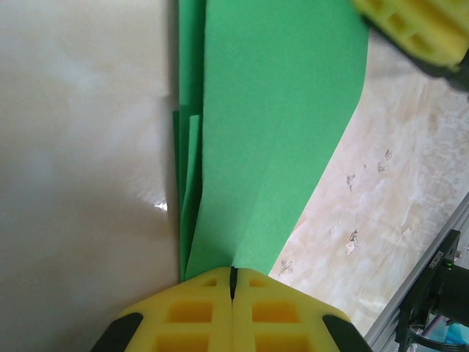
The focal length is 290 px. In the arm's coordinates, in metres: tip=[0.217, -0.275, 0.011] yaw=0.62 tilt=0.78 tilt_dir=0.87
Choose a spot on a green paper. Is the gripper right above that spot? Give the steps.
Green paper: pixel (286, 61)
Going straight down, the gripper lands at: (226, 280)
Error right in the picture ≈ 0.019 m
Error up in the picture ≈ 0.068 m
Picture right, in the arm's axes = (cos(yaw), sin(yaw)) = (cos(0.62), sin(0.62)) = (0.814, 0.581)
Picture up, in the arm's axes = (-sin(yaw), cos(yaw)) = (-0.581, 0.814)
Move = error right × picture right + error up × picture up = 0.019 × (0.814, 0.581) + 0.068 × (-0.581, 0.814) = (-0.024, 0.066) m
Goal = tip + move = (0.217, -0.275) + (-0.024, 0.066) = (0.193, -0.209) m
Length of the move = √((-0.024)² + 0.066²) = 0.070 m
Lined up (within 0.02 m)? 0.070 ≥ 0.02, so no
